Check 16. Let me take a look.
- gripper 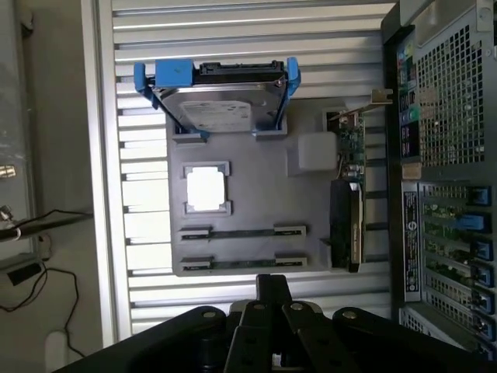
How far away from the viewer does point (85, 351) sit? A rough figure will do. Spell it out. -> One hundred twenty centimetres.
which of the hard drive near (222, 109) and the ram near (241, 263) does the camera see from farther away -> The ram.
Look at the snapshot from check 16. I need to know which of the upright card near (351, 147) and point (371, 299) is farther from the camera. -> Point (371, 299).
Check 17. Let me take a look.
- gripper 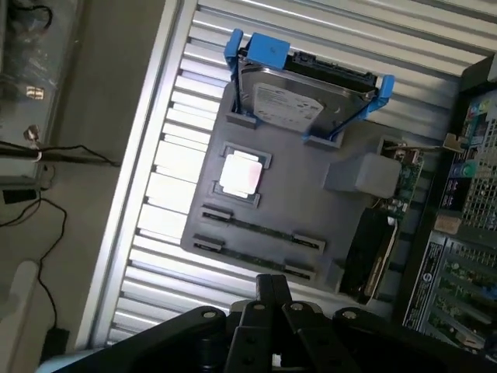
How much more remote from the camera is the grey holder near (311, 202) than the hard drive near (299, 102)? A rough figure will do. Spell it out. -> Eleven centimetres.
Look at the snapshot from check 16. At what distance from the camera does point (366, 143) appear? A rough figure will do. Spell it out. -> Thirty-seven centimetres.
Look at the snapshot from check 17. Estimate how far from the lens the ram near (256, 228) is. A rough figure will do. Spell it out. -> Thirty-six centimetres.
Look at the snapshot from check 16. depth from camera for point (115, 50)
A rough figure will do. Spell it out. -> Thirty-seven centimetres.
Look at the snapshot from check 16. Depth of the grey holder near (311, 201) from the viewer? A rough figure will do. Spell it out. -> Thirty-seven centimetres.
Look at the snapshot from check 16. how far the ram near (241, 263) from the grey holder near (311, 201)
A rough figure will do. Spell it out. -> Eleven centimetres.
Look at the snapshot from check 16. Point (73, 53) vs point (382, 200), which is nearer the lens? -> Point (382, 200).
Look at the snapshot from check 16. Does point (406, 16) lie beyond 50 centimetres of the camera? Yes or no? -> No.
